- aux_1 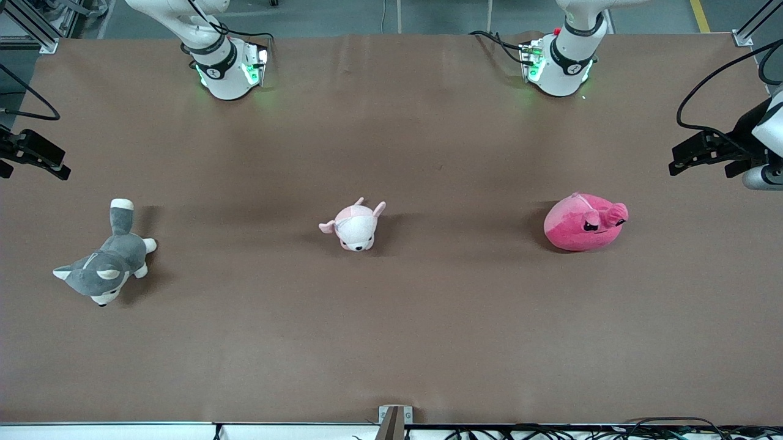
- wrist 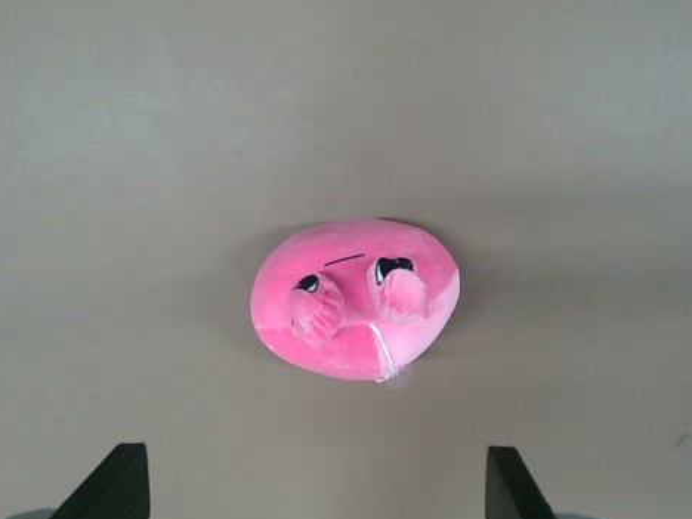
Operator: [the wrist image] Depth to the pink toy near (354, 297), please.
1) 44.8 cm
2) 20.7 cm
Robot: 1
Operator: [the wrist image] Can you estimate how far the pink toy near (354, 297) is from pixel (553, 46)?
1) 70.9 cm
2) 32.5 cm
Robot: 2
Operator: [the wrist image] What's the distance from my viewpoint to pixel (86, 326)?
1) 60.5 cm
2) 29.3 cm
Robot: 1
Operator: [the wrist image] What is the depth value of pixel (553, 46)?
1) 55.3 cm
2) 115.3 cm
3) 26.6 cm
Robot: 1
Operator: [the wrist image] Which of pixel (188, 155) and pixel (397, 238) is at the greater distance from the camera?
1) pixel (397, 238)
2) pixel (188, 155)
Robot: 2
